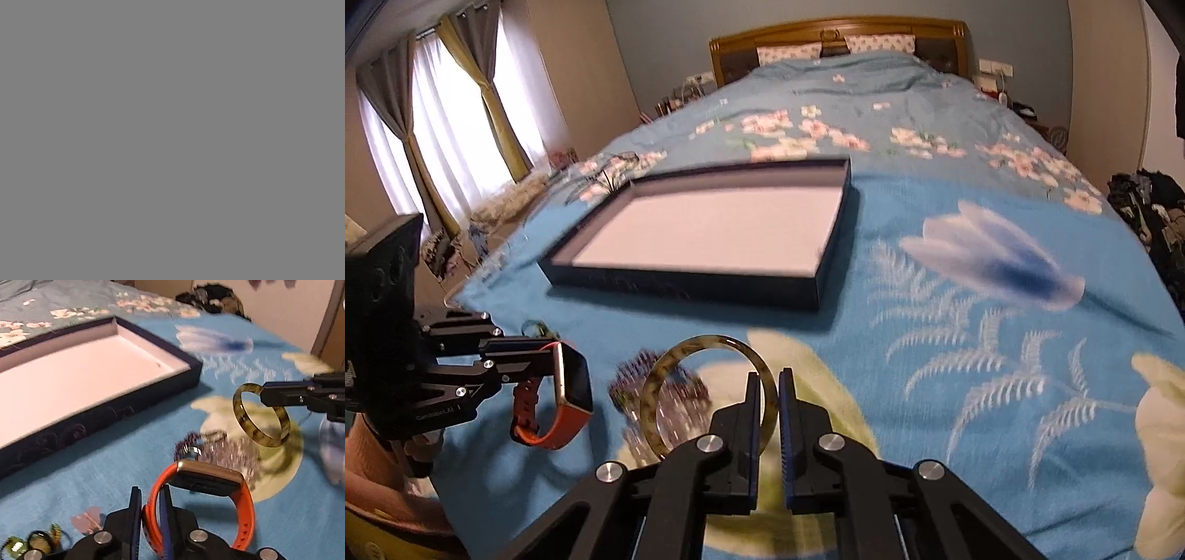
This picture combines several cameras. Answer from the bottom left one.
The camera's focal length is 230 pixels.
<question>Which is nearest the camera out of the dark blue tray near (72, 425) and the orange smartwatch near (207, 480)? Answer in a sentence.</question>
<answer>Looking at the dark blue tray near (72, 425) and the orange smartwatch near (207, 480), what sits nearer the lens is the orange smartwatch.</answer>
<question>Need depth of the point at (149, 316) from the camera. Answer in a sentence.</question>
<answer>The point at (149, 316) has a depth from the camera of 69.3cm.</answer>
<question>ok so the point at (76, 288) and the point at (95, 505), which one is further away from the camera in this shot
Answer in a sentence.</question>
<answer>Of the pair the point at (76, 288) and the point at (95, 505), the one farther out is the point at (76, 288).</answer>
